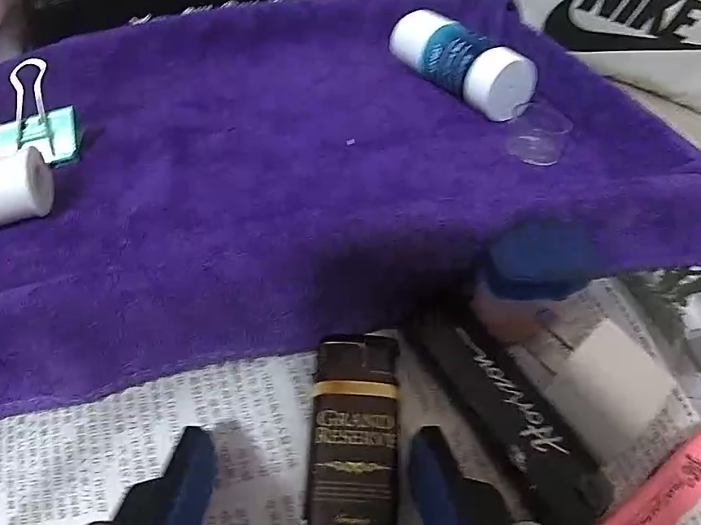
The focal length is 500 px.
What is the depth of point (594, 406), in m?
0.110
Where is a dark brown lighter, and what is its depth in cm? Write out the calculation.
Pixel: (351, 480)
Endpoints: (307, 478), (398, 481)
Span in pixels = sqrt((398 - 307)^2 + (481 - 478)^2) = 91 px
True span: about 2.2 cm
Distance = focal length * true span / span in pixels = 500 * 2.2 / 91 = 12.1 cm
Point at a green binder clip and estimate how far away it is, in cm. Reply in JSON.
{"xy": [36, 130], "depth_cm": 19.6}
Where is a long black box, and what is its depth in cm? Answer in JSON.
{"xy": [505, 422], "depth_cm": 12.0}
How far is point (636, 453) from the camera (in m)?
0.121
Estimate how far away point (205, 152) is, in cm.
20.4
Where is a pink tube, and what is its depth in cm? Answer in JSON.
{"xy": [668, 480], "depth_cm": 10.4}
